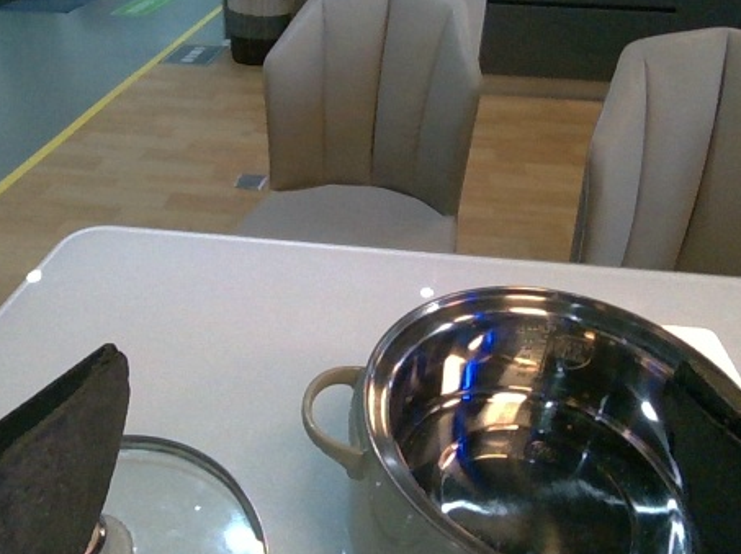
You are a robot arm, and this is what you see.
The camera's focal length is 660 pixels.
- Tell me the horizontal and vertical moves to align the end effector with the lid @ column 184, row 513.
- That's 12 centimeters to the left and 35 centimeters down.
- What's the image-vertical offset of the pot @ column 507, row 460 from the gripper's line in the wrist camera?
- You need 30 centimeters down.
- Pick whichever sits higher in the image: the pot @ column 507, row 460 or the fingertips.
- In the image, the fingertips appear higher than the pot @ column 507, row 460.
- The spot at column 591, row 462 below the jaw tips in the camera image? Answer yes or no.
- Yes.
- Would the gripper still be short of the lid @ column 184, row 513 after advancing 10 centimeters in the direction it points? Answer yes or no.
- Yes
